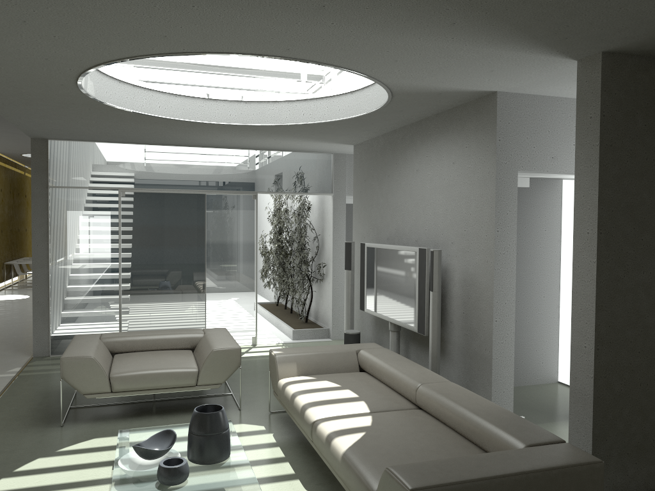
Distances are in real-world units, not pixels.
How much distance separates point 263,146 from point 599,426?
532 centimetres

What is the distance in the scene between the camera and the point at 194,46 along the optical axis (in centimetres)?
333

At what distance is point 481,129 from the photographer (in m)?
4.55

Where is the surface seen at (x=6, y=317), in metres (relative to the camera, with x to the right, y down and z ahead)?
(-5.65, 1.26, 9.96)

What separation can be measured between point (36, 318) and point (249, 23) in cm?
559

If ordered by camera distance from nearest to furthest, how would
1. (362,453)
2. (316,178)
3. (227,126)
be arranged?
(362,453), (227,126), (316,178)

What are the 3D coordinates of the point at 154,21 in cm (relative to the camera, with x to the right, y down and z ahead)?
(-89, -115, 291)

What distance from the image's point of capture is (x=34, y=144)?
6954 mm

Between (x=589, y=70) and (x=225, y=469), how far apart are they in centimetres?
326

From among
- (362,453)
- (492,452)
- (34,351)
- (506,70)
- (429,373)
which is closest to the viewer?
(492,452)

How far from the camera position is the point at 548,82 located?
13.4 feet

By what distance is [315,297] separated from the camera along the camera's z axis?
9.00 metres

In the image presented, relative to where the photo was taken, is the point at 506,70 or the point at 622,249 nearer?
the point at 622,249

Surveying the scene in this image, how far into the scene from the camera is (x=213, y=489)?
3128mm

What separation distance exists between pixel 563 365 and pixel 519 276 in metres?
0.90

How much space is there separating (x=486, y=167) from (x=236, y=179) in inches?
161

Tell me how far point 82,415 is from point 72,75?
2.84 m

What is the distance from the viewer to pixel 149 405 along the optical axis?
17.1 ft

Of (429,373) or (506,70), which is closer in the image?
(506,70)

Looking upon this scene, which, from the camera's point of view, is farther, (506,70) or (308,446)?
(308,446)

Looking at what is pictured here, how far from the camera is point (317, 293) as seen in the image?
8897mm

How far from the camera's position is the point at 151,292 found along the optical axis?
7.40 meters

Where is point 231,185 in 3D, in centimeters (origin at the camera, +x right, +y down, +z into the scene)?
(-130, -82, 770)
